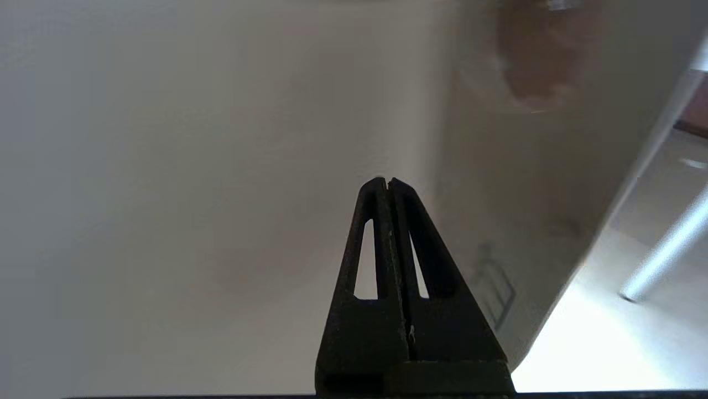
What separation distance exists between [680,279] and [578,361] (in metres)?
0.479

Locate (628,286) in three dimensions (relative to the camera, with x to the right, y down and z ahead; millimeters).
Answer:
(817, 241, 1070)

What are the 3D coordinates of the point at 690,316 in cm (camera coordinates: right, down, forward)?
(97.0, 32.2, 104.0)

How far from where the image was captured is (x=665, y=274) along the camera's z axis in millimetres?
1133

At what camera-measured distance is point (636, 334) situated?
1.008m

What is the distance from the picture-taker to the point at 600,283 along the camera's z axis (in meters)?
1.114

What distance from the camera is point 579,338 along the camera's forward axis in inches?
39.58

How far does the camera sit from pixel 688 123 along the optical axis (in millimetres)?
1605

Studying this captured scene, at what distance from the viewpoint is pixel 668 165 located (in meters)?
1.478

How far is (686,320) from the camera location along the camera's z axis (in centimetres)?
103.5

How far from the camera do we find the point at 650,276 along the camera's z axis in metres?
0.997

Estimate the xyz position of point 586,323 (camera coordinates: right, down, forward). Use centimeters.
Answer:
(66.4, 34.0, 103.0)

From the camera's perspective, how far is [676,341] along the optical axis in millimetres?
995
